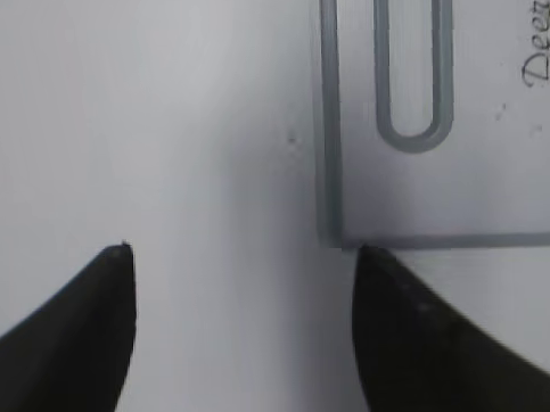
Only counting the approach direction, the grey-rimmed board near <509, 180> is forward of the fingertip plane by 17.9 cm.
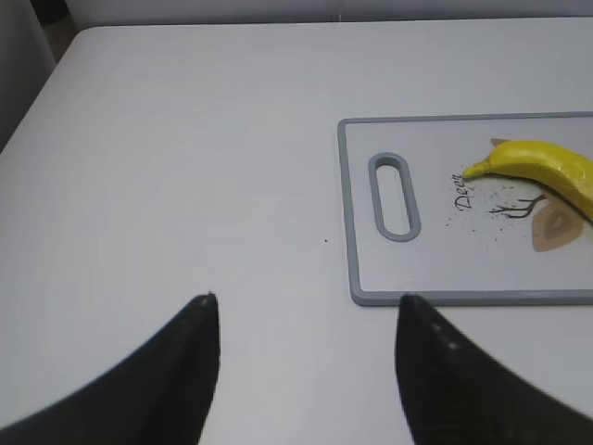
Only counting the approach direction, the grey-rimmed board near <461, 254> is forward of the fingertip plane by 25.4 cm.
